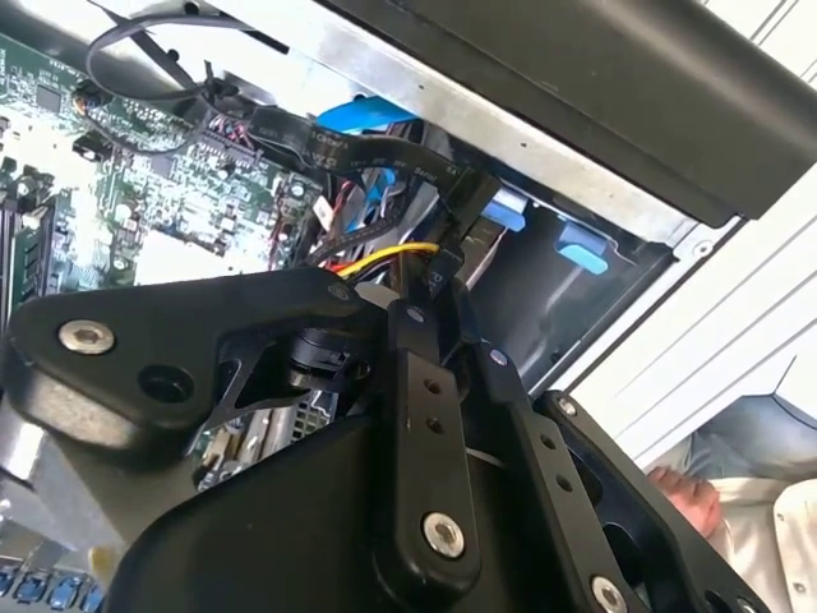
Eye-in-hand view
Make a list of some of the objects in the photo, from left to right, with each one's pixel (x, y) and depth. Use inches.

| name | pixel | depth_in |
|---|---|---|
| green circuit board | [218, 197] | 11.5 |
| black ribbon cable | [318, 147] | 3.6 |
| blue plastic latch | [369, 113] | 5.2 |
| blue plastic latch | [506, 208] | 5.6 |
| blue plastic latch | [577, 244] | 5.9 |

